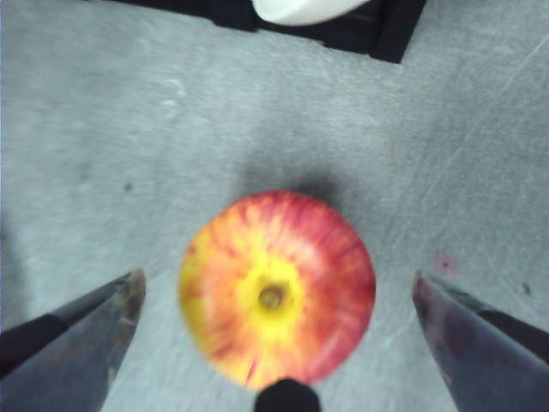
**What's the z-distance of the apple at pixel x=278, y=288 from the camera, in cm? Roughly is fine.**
Approx. 13cm.

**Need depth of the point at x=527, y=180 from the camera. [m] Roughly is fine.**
Approx. 0.19m.

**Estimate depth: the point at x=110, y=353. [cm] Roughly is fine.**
Approx. 9cm.

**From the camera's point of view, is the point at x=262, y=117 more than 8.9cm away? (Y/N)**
Y.

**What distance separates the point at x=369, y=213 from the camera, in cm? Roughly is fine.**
Approx. 19cm.

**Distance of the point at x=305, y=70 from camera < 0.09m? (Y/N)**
N.

